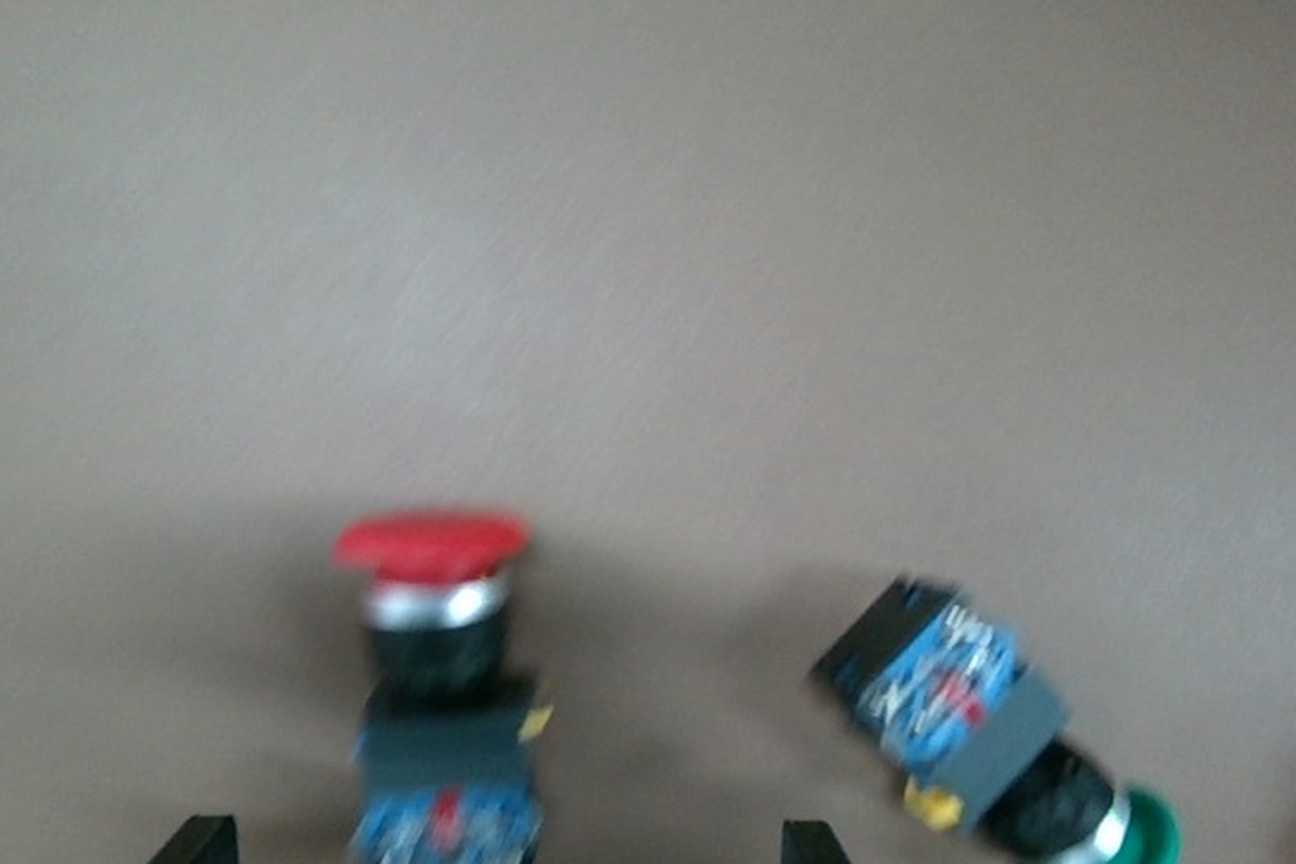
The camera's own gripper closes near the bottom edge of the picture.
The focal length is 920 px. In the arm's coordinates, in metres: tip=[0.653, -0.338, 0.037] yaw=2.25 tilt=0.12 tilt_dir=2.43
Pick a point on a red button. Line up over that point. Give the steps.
Red button: pixel (435, 706)
Spot straight below the gripper: (507, 800)
Offset right in the image ≈ -0.014 m
Offset up in the image ≈ 0.018 m
Image right, in the arm's axes = (cos(yaw), sin(yaw)) = (cos(2.25), sin(2.25)) = (-0.628, 0.778)
Image up, in the arm's axes = (-sin(yaw), cos(yaw)) = (-0.778, -0.628)
Move = offset right × image right + offset up × image up = -0.014 × (-0.628, 0.778) + 0.018 × (-0.778, -0.628) = (-0.005, -0.022) m
Target = tip + move = (0.653, -0.338) + (-0.005, -0.022) = (0.648, -0.360) m
Length of the move = √((-0.005)² + (-0.022)²) = 0.023 m
Lined up already (within 0.02 m)? 0.023 ≥ 0.02, so no
